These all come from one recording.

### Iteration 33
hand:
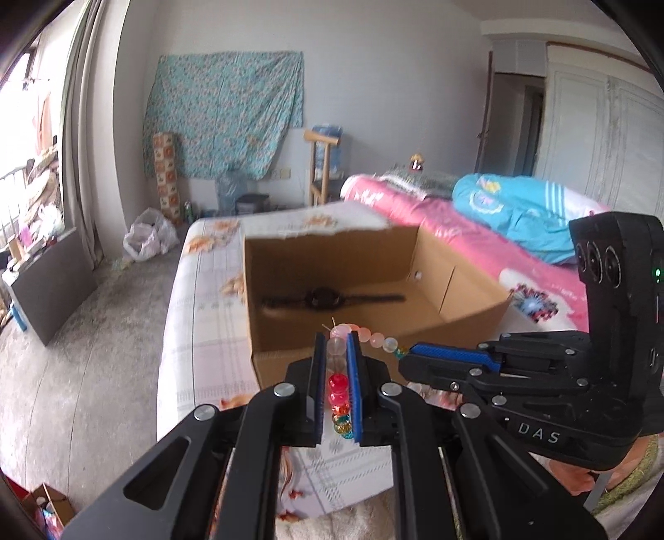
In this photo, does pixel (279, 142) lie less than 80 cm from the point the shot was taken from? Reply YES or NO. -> NO.
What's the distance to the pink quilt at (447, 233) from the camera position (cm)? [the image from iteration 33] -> 60.0 cm.
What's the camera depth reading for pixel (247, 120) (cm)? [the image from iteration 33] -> 164.6 cm.

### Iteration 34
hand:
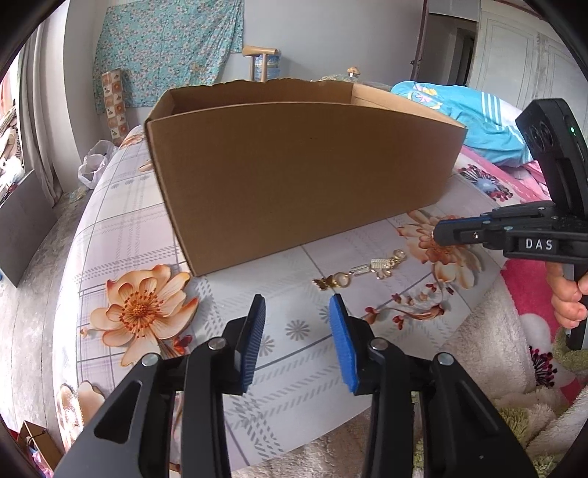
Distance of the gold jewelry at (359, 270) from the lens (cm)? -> 16.2 cm.

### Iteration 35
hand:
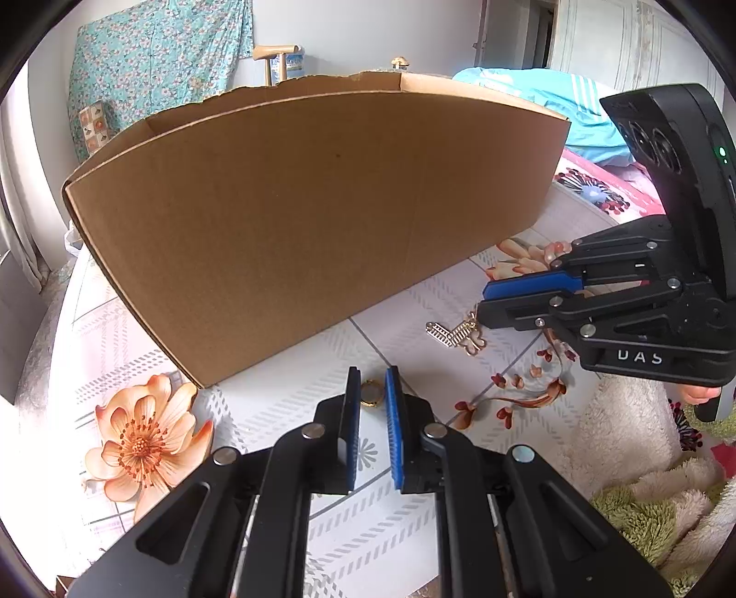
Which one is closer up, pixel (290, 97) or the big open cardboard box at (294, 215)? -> The big open cardboard box at (294, 215).

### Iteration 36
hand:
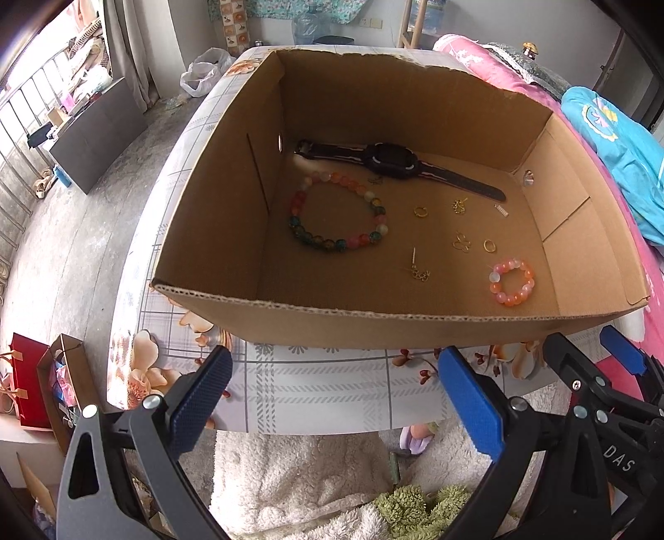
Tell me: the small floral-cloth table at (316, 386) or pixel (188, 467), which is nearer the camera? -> The small floral-cloth table at (316, 386).
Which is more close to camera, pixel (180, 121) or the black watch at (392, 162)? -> The black watch at (392, 162).
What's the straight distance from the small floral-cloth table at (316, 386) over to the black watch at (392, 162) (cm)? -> 19.8 cm.
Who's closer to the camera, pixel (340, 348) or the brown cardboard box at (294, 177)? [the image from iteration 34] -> Pixel (340, 348).
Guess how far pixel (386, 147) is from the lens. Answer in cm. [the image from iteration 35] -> 8.3 cm.
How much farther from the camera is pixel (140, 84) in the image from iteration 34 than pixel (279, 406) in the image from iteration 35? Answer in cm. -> 100.4 cm.
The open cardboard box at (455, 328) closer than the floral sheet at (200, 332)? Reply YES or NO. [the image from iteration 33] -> YES.
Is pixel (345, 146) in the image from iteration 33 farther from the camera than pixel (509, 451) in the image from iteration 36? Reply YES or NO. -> YES.
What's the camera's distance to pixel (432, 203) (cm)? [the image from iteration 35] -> 11.8 cm.
